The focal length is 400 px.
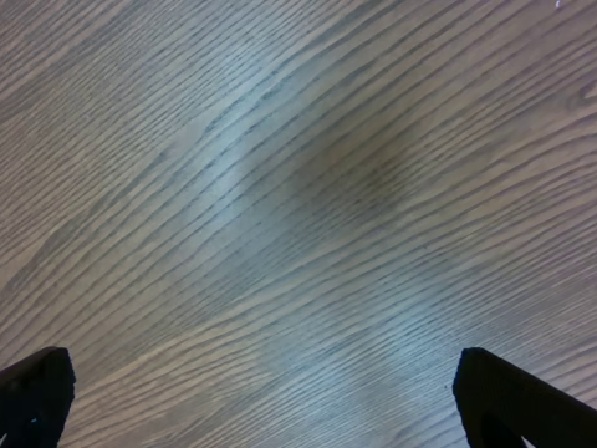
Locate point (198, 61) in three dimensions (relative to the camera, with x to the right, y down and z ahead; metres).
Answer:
(-0.066, -0.107, 0.259)

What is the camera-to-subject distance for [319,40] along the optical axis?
25.6cm

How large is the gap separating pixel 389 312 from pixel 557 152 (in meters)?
0.153

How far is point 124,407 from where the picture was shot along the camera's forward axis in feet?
1.081

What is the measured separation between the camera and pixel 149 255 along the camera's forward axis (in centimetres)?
29.4

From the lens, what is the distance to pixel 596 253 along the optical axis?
295 millimetres

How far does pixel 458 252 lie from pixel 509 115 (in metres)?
0.095

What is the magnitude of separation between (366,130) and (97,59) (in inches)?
7.32

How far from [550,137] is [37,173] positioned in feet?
1.154

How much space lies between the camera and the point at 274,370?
1.048 ft

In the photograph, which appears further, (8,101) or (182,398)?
(182,398)

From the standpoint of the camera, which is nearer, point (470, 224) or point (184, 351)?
point (470, 224)

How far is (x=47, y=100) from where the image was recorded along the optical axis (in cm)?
26.4

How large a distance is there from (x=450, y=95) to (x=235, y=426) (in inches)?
11.81

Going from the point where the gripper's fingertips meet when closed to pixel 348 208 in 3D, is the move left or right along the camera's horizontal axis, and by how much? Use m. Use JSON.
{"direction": "right", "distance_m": 0.044}

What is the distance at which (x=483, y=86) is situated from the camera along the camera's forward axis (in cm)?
26.5

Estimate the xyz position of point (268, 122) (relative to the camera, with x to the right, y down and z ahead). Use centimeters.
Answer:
(-2.1, -6.8, 26.9)

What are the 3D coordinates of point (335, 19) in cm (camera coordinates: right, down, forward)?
(2.2, -12.7, 25.3)

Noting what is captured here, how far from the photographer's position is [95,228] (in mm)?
288

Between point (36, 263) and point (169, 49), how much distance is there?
0.193 m

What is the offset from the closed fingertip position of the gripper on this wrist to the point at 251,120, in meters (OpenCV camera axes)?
(-0.022, -0.104, 0.174)

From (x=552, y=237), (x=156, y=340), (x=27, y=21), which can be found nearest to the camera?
(x=27, y=21)

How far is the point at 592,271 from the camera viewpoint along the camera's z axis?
0.979ft

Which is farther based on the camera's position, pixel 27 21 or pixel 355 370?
pixel 355 370

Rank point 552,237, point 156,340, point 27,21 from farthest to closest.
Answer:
point 156,340 > point 552,237 > point 27,21

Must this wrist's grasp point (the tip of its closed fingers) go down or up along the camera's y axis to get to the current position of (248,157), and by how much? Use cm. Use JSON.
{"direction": "up", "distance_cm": 8.0}

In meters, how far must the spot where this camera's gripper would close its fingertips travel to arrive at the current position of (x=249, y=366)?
0.239
